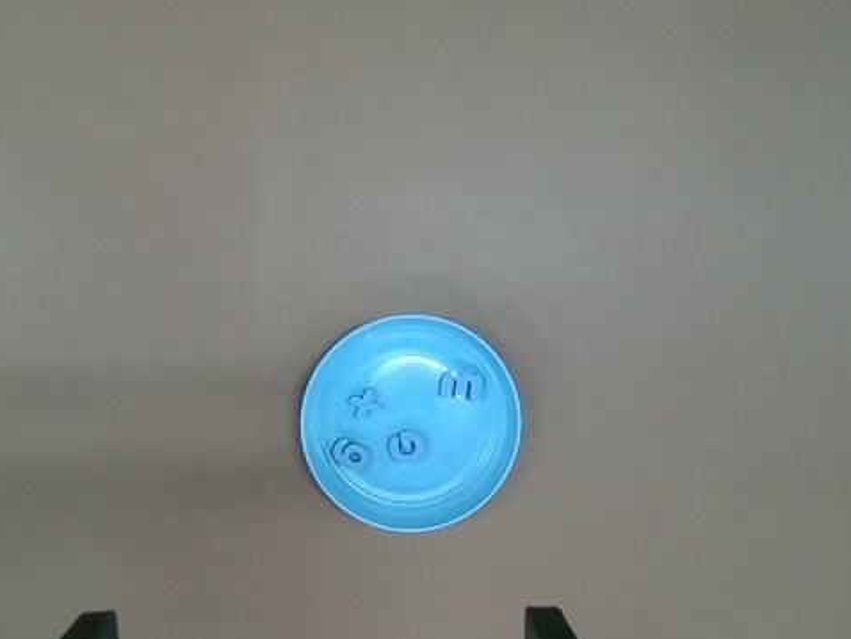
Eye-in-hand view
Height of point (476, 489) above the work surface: 0.6 inches.
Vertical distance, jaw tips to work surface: 18.7 inches.
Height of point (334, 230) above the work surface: 0.0 inches.
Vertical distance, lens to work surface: 24.8 inches.
